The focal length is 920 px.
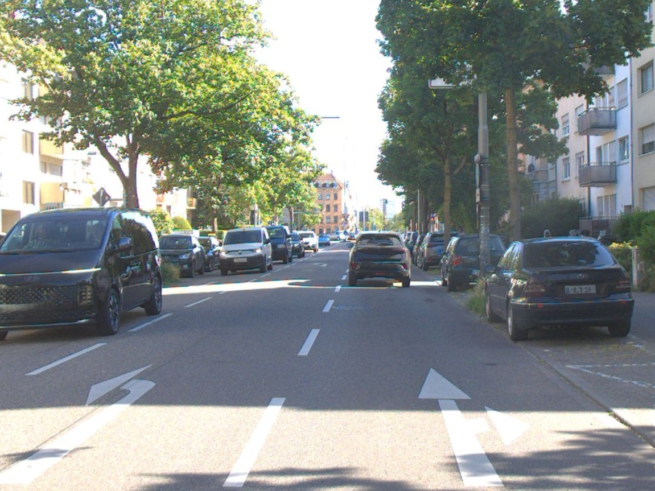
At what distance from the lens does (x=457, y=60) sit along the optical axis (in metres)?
22.6

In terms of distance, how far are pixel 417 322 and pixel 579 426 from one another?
27.0ft

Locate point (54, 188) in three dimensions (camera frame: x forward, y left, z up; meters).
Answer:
(55.34, 16.00, 3.24)

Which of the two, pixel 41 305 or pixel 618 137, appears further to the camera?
pixel 618 137

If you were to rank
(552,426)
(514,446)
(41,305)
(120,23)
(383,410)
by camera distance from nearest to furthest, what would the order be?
(514,446) → (552,426) → (383,410) → (41,305) → (120,23)

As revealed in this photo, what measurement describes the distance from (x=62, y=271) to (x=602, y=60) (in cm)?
942

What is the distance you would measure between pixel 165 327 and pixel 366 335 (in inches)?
137

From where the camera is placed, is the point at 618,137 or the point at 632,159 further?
the point at 618,137

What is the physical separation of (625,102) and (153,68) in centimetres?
2709

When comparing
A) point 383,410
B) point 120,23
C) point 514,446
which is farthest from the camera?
point 120,23

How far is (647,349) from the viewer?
449 inches

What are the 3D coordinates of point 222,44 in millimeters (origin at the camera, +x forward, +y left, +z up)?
(31914, 3620, 6611)

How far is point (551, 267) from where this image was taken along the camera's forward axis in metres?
12.3

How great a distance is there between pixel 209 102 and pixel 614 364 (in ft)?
71.0

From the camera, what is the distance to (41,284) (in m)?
14.0

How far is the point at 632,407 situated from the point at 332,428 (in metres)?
2.69

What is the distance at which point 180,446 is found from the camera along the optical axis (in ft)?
21.9

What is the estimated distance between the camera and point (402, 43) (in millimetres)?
18537

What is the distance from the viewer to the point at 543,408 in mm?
8000

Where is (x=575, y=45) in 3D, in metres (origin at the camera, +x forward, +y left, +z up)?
(18.49, -5.08, 3.90)

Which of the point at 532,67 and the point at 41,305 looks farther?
the point at 532,67

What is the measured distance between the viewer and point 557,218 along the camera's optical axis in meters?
53.3

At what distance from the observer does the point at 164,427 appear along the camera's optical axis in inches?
286
